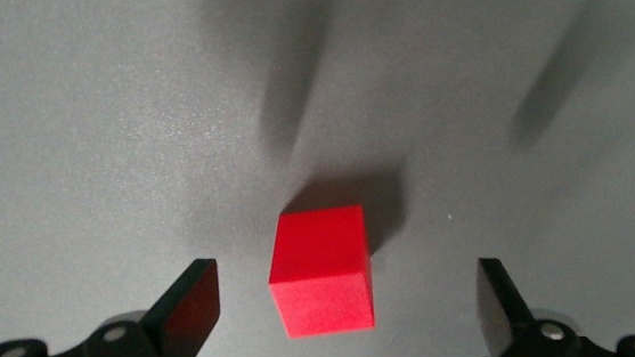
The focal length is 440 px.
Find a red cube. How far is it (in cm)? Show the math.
Pixel: (322, 268)
Edges: (311, 210), (328, 334)
Size in the image = √((328 - 311)² + (334 - 210)²) = 125 px
True size ≈ 4.7 cm
Depth = focal length × true size / size in the image = 440 × 4.7 / 125 = 16.5 cm
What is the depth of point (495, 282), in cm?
12.9
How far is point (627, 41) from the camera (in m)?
0.150
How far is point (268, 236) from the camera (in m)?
0.192
